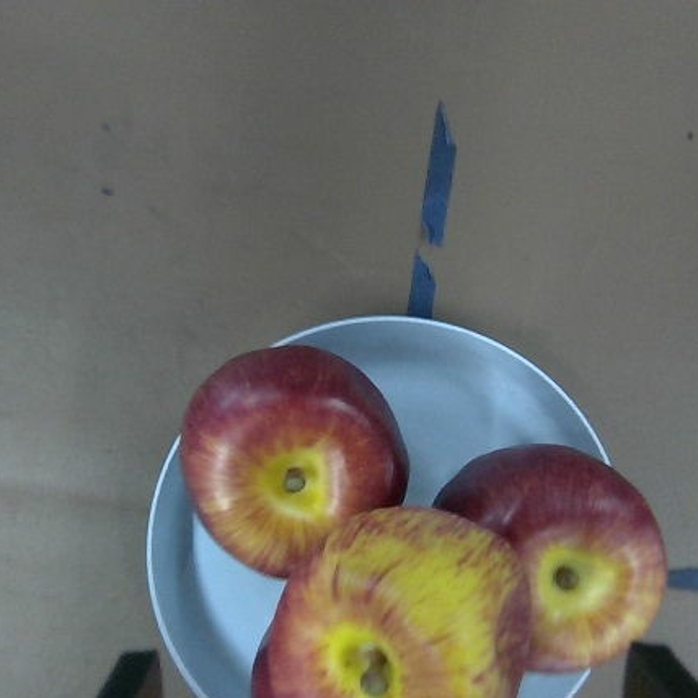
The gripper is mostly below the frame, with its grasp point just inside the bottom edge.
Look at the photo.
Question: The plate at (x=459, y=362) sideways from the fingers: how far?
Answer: It's 3.5 cm to the right.

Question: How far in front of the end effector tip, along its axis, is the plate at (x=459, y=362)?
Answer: Estimated 13.5 cm.

